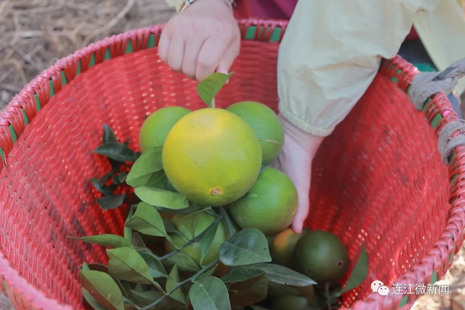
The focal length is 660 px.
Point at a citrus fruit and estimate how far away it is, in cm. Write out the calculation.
Position in the image: (212, 157)
Edges: (166, 136), (257, 175)
Size in the image = √((257 - 166)² + (175 - 136)²) = 99 px
True size ≈ 9.1 cm
Distance = focal length × true size / size in the image = 660 × 9.1 / 99 = 60.7 cm
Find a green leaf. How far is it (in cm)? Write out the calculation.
Position in the image: (283, 274)
Edges: (242, 267), (314, 284)
Size in the image = √((314 - 242)² + (284 - 267)²) = 74 px
True size ≈ 6.9 cm
Distance = focal length × true size / size in the image = 660 × 6.9 / 74 = 61.5 cm
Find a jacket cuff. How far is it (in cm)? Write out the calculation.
Position in the image: (303, 123)
Edges: (279, 111), (328, 135)
Size in the image = √((328 - 279)² + (135 - 111)²) = 55 px
True size ≈ 6.2 cm
Distance = focal length × true size / size in the image = 660 × 6.2 / 55 = 74.4 cm
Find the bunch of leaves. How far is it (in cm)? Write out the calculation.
Position in the image: (116, 173)
Edges: (107, 125), (114, 208)
Size in the image = √((114 - 107)² + (208 - 125)²) = 83 px
True size ≈ 9.6 cm
Distance = focal length × true size / size in the image = 660 × 9.6 / 83 = 76.3 cm
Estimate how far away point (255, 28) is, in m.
0.808
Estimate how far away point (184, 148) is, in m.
0.597
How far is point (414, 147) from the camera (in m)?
0.694
